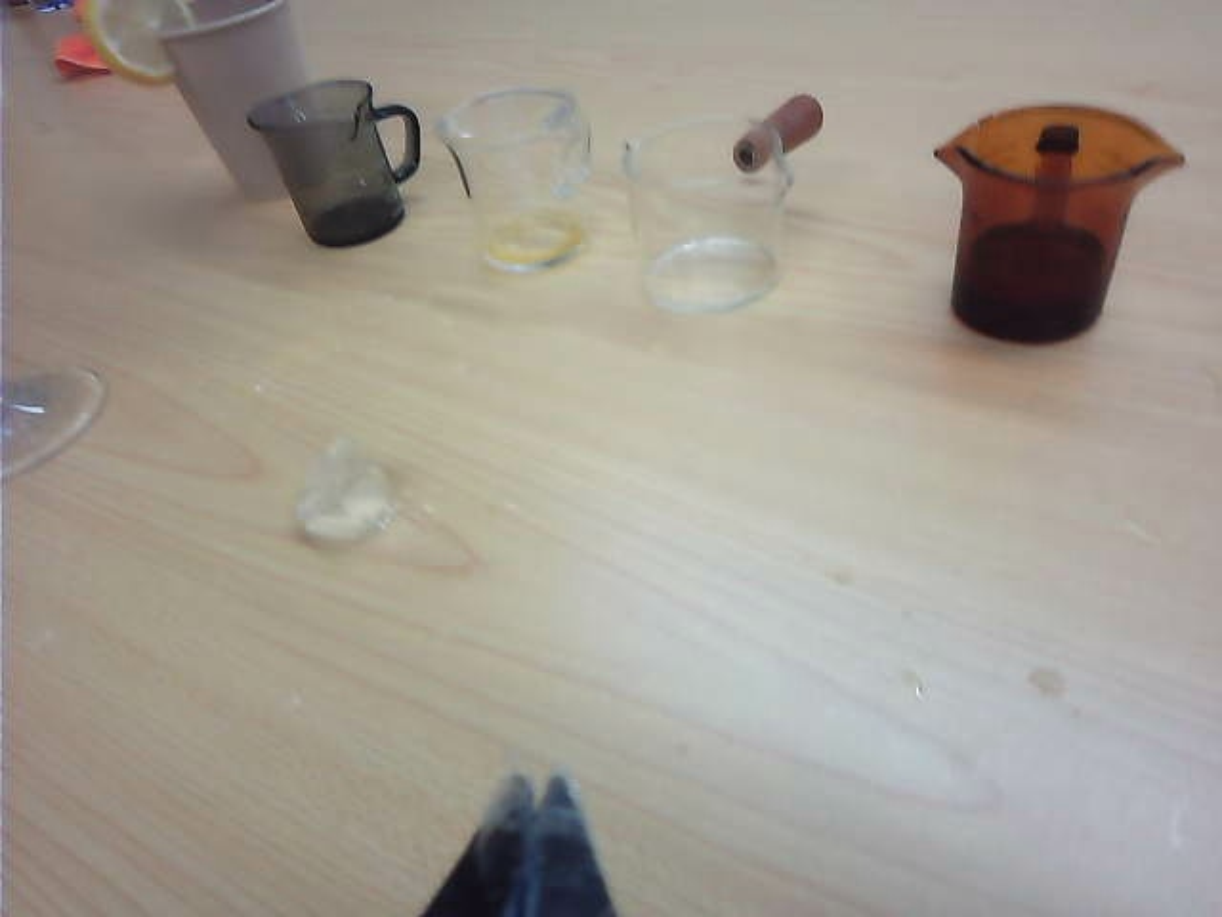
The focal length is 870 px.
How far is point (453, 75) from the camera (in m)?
0.59
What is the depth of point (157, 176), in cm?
53.4
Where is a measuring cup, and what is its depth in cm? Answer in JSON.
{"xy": [707, 218], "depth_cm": 40.1}
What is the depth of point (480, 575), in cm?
26.1
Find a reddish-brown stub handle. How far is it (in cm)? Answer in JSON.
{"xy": [799, 119], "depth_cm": 36.1}
